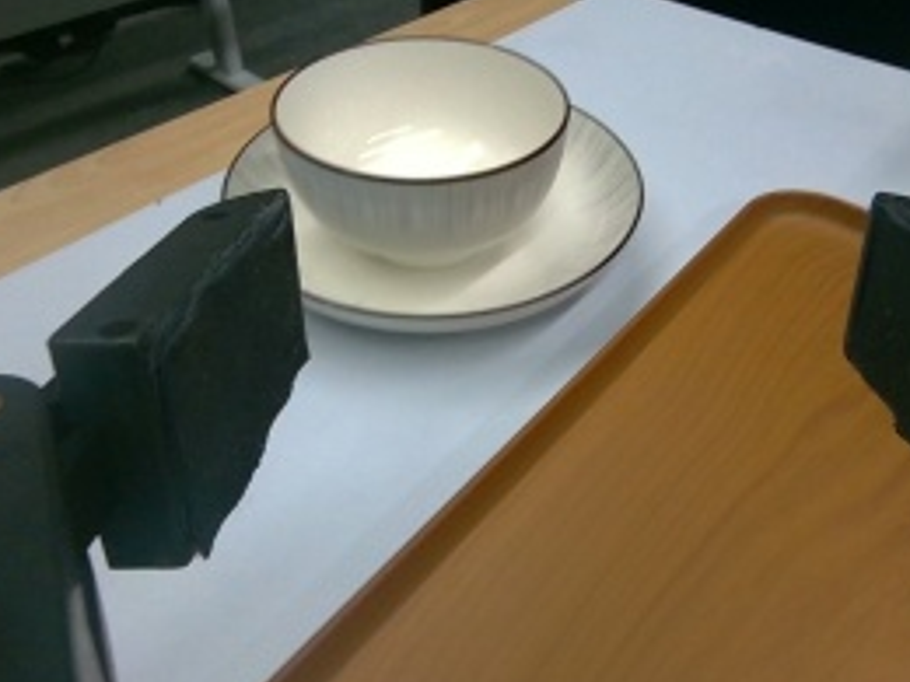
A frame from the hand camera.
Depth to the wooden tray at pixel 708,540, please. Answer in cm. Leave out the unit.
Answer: 23.6
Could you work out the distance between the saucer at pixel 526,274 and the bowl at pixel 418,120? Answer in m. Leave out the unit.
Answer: 0.092
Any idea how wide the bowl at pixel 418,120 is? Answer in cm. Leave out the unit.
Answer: 10.4
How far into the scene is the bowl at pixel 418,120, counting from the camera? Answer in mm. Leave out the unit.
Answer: 353
